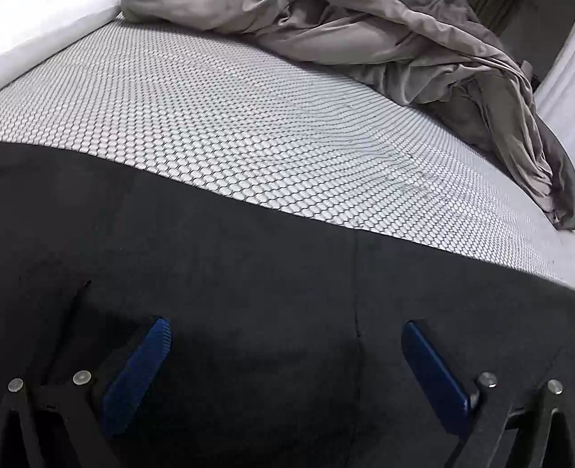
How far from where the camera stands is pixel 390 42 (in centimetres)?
42.2

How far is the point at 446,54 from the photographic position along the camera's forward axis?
406 mm

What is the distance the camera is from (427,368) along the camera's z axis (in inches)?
3.46

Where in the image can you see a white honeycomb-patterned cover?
[212,127]

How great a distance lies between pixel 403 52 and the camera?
424 millimetres

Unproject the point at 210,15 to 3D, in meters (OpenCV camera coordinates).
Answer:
(-0.143, -0.414, 0.394)

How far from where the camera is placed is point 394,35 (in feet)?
1.360

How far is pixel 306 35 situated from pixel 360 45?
107 mm

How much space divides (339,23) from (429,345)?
22.36 inches

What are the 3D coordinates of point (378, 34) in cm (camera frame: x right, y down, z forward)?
(17.5, -38.7, 41.9)

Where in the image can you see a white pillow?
(18,31)

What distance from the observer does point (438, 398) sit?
74 millimetres

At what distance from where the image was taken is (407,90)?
487mm

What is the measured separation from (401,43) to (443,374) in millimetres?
566

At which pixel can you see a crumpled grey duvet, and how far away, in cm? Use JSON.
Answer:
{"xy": [361, 31], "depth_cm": 42.4}

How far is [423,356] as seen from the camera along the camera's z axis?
93 millimetres

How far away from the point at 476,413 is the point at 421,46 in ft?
1.951
